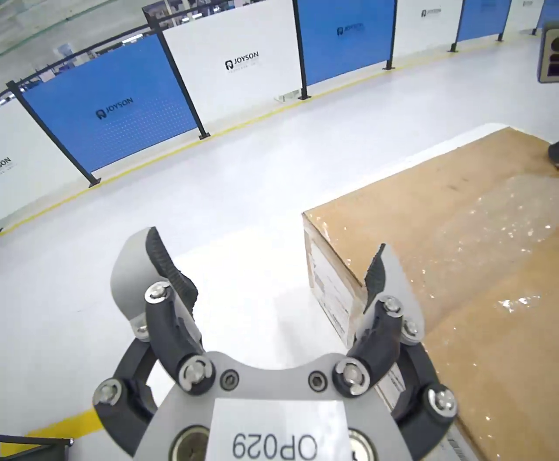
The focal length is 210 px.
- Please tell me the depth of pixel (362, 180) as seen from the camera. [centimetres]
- About 46.7 cm.
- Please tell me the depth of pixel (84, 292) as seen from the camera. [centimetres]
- About 131.8 cm.
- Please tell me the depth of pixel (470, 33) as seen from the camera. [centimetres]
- About 289.0 cm.
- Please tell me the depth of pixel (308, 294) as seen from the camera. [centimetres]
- About 31.8 cm.
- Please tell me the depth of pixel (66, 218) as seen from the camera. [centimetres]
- About 201.0 cm.
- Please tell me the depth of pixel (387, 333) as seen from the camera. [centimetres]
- About 7.7 cm.
